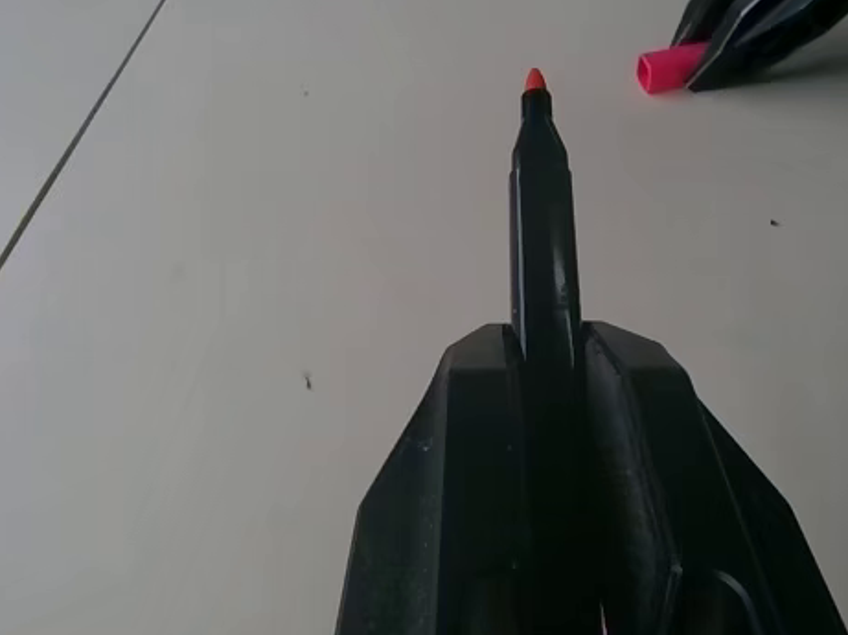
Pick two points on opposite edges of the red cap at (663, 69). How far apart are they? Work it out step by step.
Actual span ≈ 2.0 cm
Endpoints: (636, 76), (699, 61)
Span in the image = √((699 - 636)² + (76 - 61)²) = 65 px
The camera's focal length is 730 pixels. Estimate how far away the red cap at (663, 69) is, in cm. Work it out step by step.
Depth = focal length · actual span / span in the image = 730 · 2.0 / 65 = 22.5 cm
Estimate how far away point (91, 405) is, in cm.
18.0
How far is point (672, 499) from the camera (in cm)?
6.2
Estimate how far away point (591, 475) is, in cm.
7.8
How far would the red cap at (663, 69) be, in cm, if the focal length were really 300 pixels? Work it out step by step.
Depth = focal length · actual span / span in the image = 300 · 2.0 / 65 = 9.2 cm
